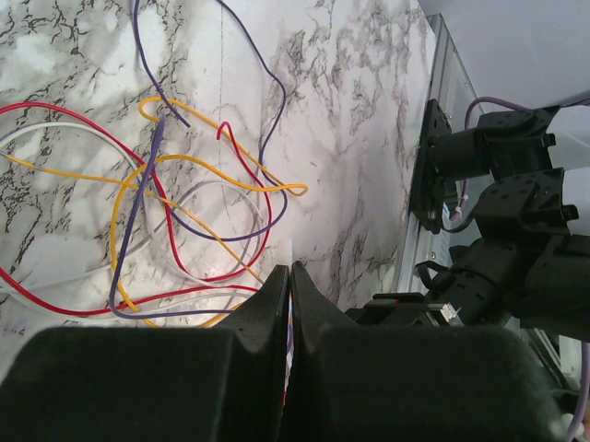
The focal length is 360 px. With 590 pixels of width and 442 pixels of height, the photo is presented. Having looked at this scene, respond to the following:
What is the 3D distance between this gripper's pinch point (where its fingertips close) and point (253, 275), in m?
0.091

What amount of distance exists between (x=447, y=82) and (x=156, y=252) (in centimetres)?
58.6

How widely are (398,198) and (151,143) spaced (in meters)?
0.285

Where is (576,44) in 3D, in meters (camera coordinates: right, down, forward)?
(0.479, -0.302, 0.609)

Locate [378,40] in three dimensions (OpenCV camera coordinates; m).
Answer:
(0.099, -0.216, 0.424)

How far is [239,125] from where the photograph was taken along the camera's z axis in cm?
24.6

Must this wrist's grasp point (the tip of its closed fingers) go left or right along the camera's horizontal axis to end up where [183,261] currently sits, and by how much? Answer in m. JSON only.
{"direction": "left", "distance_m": 0.056}

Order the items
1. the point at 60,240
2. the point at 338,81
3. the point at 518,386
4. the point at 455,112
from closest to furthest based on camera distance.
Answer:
the point at 518,386, the point at 60,240, the point at 338,81, the point at 455,112

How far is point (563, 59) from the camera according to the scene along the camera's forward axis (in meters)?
0.633

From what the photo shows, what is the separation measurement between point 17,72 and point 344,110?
0.844ft

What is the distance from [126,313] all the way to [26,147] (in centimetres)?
8.7

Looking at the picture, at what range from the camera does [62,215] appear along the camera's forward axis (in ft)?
0.530

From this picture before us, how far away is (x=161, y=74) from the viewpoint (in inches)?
8.20

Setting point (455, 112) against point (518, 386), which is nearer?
point (518, 386)

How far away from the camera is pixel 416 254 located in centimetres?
42.0

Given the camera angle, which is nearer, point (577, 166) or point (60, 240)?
point (60, 240)

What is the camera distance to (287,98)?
28.7cm

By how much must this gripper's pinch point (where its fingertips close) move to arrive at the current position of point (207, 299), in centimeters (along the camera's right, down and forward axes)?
(-4.4, 2.7, 6.0)

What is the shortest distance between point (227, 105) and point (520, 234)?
0.804 ft

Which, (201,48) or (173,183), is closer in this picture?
(173,183)

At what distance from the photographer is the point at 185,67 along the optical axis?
0.221 meters

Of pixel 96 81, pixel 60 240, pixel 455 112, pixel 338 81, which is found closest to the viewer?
pixel 60 240

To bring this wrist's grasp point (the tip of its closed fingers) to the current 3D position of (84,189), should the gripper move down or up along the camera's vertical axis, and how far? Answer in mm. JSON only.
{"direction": "up", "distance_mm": 34}

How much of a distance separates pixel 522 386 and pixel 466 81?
0.794m

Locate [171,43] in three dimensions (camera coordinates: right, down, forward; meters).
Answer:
(-0.074, -0.107, 0.215)

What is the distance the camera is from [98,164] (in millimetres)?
176

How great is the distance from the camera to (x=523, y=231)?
282mm
